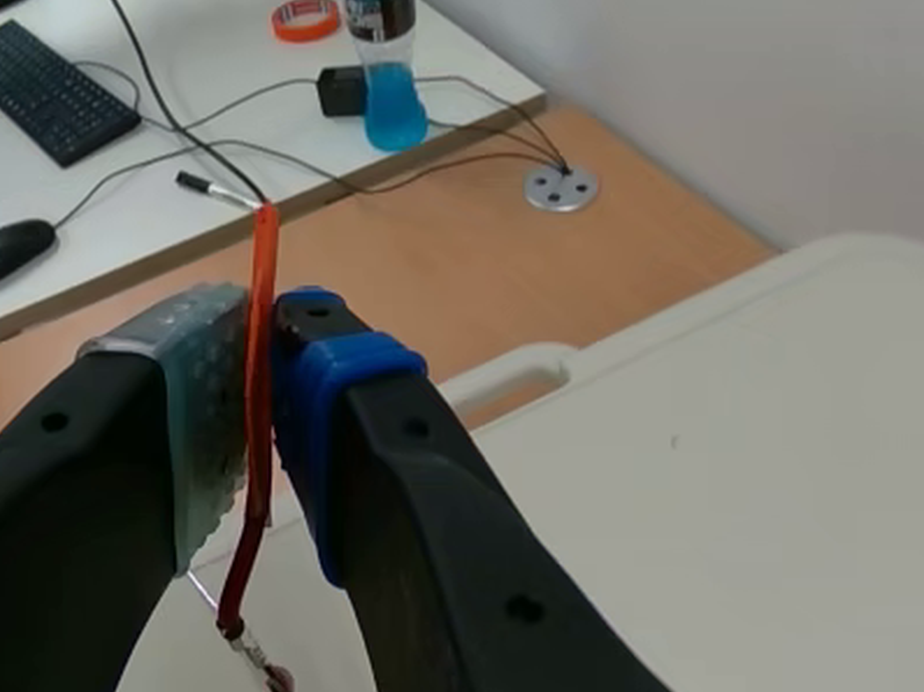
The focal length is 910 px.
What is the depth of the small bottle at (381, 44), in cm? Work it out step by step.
Physical size ≈ 6.0 cm
Opposite edges: (357, 47), (415, 40)
Apparent size = sqrt((415 - 357)^2 + (47 - 40)^2) = 58 px
Distance = focal length * physical size / apparent size = 910 * 6.0 / 58 = 94.1 cm
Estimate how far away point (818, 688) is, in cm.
34.4
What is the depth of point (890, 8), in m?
0.606
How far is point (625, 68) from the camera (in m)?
0.905
